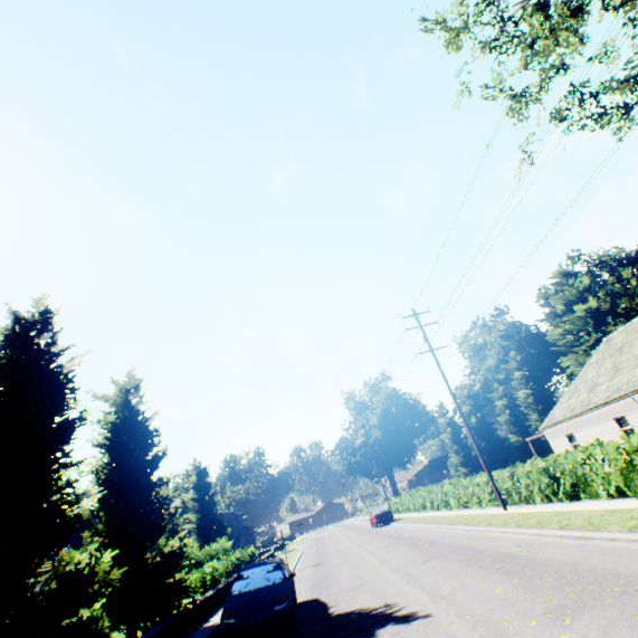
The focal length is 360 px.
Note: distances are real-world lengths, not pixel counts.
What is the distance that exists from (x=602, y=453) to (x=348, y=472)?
63.0m

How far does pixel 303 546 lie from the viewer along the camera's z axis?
43.0m

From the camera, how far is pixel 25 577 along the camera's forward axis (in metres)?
8.25

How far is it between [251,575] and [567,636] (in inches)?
353

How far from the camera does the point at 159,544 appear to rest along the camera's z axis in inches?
616

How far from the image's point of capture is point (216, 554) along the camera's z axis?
27745mm

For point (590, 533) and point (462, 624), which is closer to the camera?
point (462, 624)

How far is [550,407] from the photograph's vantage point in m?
52.6

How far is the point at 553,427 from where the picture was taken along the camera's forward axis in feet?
88.2

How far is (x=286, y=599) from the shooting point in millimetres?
9692

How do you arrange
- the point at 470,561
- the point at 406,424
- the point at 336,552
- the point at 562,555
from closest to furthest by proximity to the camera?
the point at 562,555 → the point at 470,561 → the point at 336,552 → the point at 406,424

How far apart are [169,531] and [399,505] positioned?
4739 centimetres

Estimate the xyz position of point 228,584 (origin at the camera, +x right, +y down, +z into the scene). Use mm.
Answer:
(-5048, 15050, 20375)

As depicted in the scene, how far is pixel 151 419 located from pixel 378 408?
52539mm

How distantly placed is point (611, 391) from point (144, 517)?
2633cm

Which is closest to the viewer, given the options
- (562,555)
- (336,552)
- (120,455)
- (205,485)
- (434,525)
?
(562,555)

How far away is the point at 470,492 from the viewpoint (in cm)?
2225

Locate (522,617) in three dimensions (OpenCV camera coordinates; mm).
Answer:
(3368, 4925, 5754)

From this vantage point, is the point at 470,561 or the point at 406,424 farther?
the point at 406,424

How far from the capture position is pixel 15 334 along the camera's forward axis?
1093 cm

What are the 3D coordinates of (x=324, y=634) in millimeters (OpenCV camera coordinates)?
(157, 7404, 8371)

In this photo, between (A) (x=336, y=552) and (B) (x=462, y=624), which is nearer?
(B) (x=462, y=624)

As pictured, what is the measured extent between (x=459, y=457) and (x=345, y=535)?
20.5 meters
